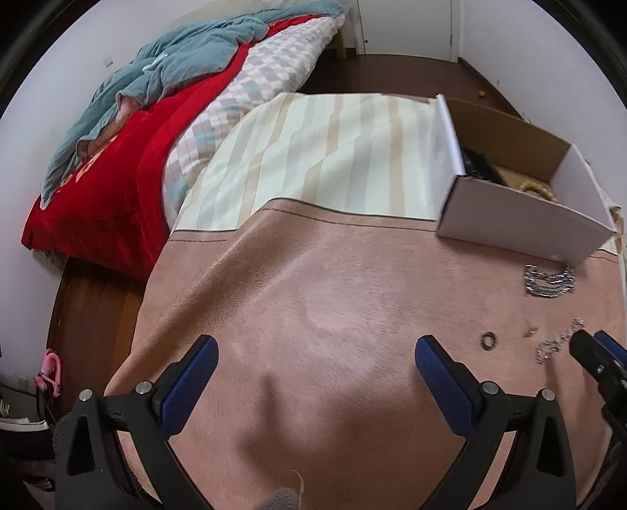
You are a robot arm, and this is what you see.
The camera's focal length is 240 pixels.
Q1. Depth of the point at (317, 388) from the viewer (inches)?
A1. 5.8

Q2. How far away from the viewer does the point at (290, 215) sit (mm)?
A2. 191

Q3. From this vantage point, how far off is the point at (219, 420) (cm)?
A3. 14.6

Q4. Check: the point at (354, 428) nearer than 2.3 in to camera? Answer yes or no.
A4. no

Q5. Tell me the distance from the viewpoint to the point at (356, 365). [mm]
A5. 151

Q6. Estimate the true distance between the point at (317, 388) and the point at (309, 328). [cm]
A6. 4.3

